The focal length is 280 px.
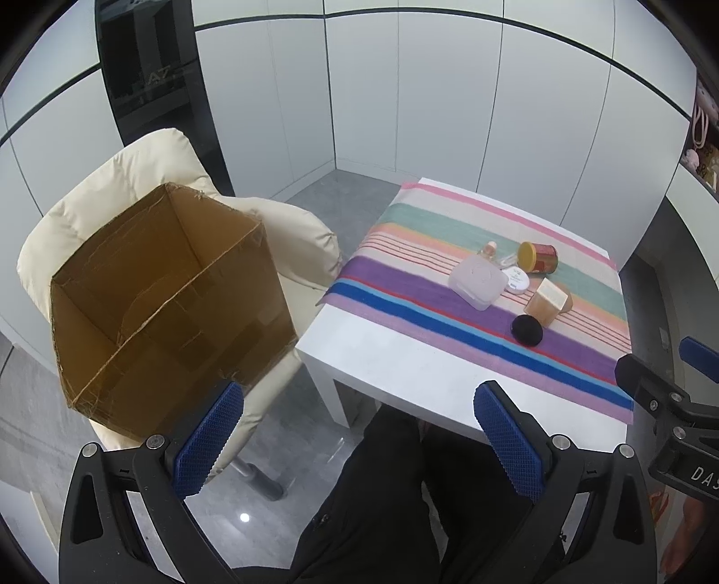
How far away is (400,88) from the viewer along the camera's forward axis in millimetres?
1029

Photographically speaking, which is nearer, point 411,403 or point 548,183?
point 411,403

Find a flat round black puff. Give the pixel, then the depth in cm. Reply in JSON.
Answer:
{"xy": [527, 330], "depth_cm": 35.7}

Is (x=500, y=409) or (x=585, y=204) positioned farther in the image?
(x=585, y=204)

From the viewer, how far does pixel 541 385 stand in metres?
0.313

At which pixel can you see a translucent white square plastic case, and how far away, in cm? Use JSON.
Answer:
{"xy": [479, 280], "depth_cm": 39.7}

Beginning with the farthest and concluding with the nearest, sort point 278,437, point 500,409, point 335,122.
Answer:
point 335,122 > point 278,437 > point 500,409

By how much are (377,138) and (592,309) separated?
136.0 cm

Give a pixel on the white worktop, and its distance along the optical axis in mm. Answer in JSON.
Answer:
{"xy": [405, 373], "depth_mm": 341}

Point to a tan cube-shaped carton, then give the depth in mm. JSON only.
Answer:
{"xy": [546, 302], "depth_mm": 343}

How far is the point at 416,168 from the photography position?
52.80 inches

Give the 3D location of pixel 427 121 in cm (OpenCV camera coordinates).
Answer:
(34.1, -88.2, 110.1)

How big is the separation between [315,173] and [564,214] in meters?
1.393

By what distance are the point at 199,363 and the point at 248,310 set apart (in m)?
0.082

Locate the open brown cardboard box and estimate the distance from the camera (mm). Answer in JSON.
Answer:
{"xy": [171, 306], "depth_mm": 200}

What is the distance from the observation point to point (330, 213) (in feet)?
4.366

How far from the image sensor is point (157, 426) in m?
0.229

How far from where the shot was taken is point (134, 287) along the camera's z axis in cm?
39.7

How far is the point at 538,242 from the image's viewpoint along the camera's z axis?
49.4cm

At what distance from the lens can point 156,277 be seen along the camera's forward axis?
435 mm

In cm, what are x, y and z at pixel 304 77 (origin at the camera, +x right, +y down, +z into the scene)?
(-26.6, -115.0, 103.3)

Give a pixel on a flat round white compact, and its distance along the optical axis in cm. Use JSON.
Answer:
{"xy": [517, 280], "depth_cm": 40.8}

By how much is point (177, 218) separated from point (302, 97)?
1.137 metres
